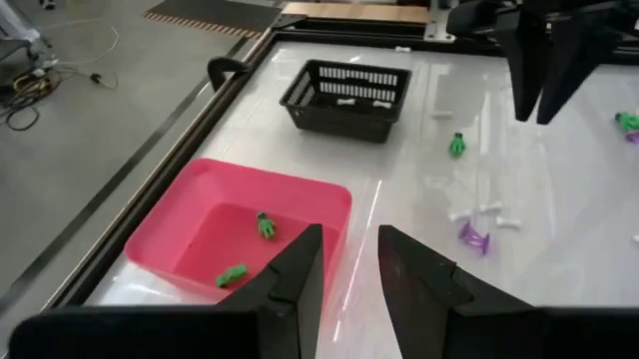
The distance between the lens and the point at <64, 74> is 2.37 m.
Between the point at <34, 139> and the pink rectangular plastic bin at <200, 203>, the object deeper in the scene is the point at <34, 139>.
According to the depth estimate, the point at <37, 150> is 1.85 m from the camera.
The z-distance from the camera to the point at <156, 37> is 2.61 m.
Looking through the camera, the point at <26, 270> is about 1.35 m away.
